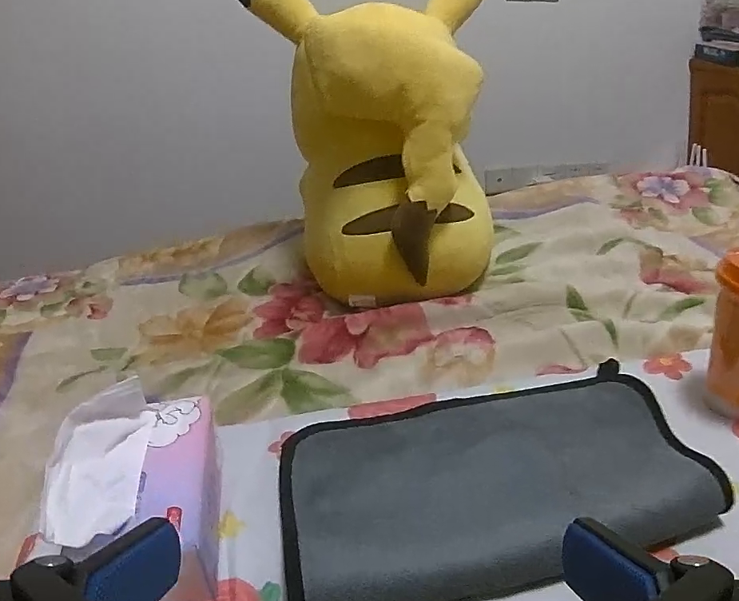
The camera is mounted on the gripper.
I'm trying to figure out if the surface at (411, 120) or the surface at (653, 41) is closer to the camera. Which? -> the surface at (411, 120)
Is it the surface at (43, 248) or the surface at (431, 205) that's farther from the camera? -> the surface at (43, 248)
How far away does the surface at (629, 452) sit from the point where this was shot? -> 40.0 centimetres
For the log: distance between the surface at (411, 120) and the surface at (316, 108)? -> 12.1 centimetres
